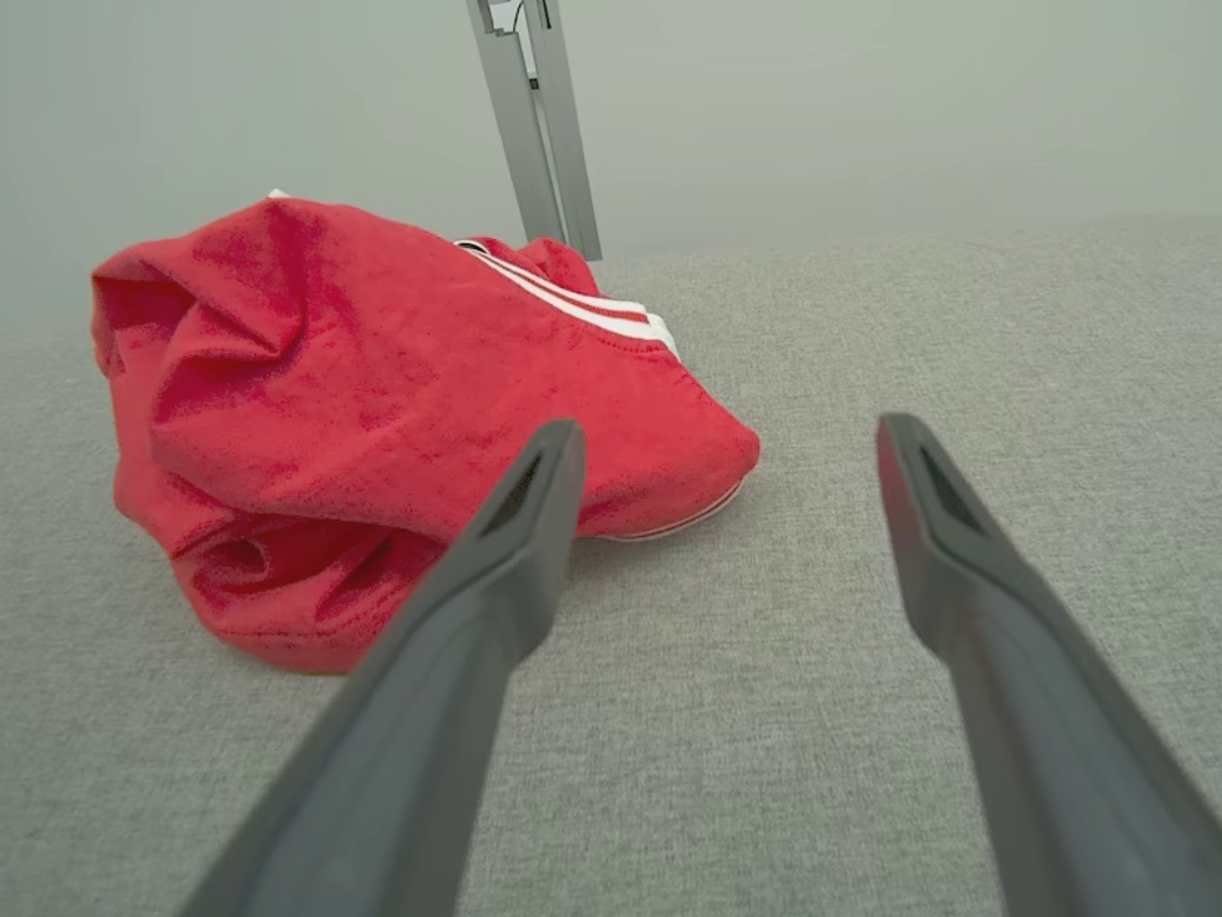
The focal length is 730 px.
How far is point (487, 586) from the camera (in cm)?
7.7
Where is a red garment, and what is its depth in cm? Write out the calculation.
Location: (343, 358)
Edge pixels: (121, 509), (609, 300)
Span in pixels = √((609 − 121)² + (509 − 300)²) = 531 px
Physical span ≈ 15.3 cm
Depth = focal length × physical span / span in pixels = 730 × 15.3 / 531 = 21.0 cm
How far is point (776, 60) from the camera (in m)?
0.66
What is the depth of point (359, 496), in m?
0.19
